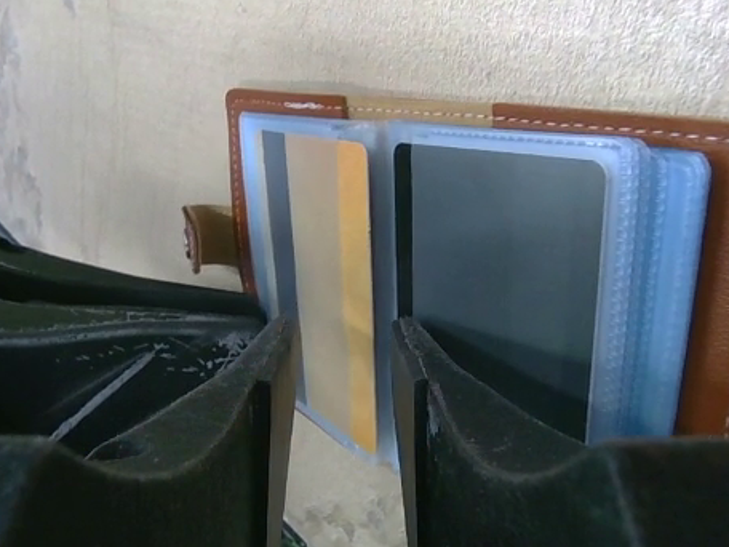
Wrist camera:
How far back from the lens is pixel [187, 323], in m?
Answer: 0.183 m
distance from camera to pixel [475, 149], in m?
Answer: 0.122 m
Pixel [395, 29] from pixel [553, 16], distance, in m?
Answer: 0.041 m
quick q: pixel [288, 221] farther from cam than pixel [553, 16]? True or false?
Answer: true
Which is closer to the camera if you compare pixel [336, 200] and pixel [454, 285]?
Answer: pixel [454, 285]
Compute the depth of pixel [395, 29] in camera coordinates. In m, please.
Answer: 0.147 m
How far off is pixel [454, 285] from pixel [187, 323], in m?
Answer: 0.087 m
